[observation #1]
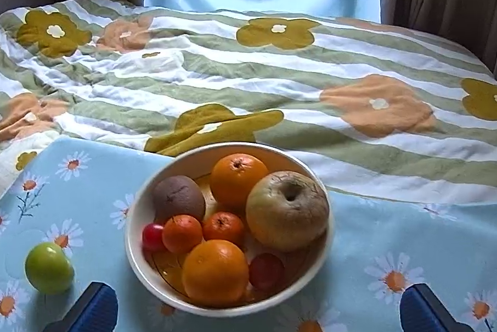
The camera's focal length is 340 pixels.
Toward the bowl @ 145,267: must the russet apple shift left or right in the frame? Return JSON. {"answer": "left"}
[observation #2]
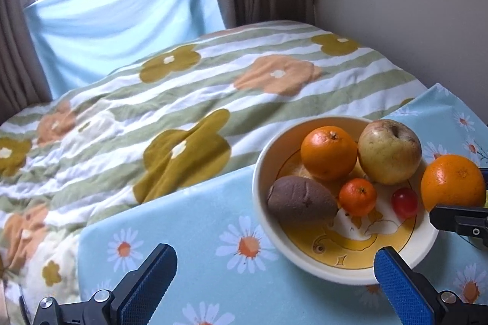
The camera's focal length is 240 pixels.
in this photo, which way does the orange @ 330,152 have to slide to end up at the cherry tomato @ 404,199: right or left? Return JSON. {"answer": "right"}
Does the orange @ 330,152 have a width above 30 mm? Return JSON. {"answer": true}
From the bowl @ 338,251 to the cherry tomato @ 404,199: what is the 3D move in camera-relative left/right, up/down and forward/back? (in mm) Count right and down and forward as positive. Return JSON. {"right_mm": 70, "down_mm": -47, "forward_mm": 3}
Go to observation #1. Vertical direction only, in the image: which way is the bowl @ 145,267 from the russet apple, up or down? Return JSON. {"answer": "down"}
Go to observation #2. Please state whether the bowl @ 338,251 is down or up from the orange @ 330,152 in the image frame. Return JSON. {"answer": "down"}
